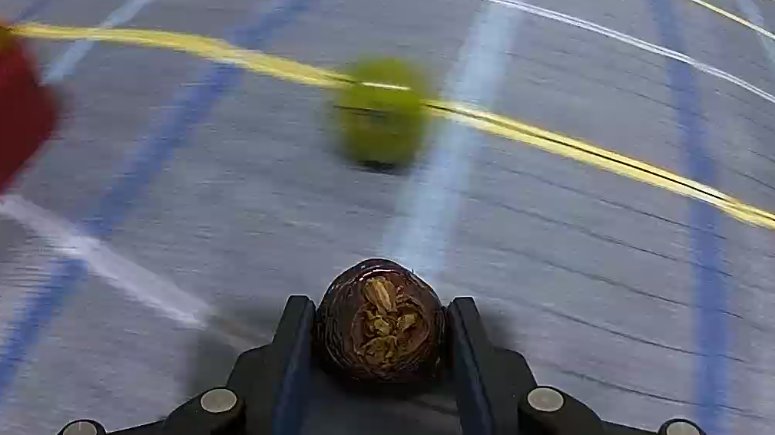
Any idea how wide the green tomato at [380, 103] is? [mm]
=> Around 29 mm across.
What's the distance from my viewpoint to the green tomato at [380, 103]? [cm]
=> Approximately 14.4 cm.
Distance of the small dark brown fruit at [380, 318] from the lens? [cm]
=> Estimated at 10.6 cm.
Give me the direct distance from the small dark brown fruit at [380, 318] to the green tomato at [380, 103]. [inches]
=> Somewhere around 2.7 in.
